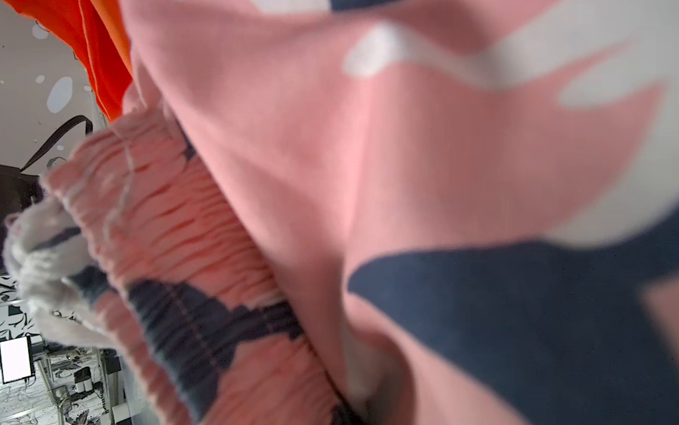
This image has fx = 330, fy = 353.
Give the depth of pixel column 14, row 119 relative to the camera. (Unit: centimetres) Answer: Approximately 48.5cm.
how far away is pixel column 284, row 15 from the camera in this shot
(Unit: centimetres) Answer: I'd say 5.5cm.
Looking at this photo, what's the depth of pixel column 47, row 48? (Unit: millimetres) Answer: I'd estimate 448mm.
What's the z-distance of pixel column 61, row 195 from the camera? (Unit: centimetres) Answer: Close to 5.9cm.
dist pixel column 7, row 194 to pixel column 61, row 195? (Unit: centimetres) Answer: Just about 29.5cm.
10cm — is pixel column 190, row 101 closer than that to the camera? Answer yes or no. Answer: Yes.
